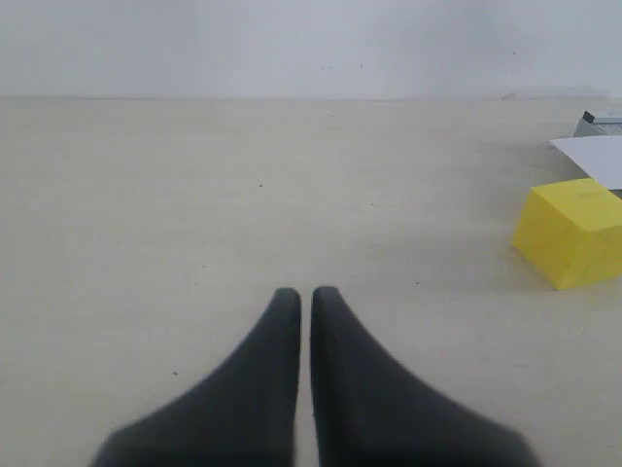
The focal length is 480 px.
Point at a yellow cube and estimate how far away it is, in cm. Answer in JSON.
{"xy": [571, 232], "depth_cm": 35.8}
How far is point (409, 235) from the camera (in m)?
0.437
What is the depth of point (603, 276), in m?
0.392
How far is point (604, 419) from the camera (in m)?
0.295
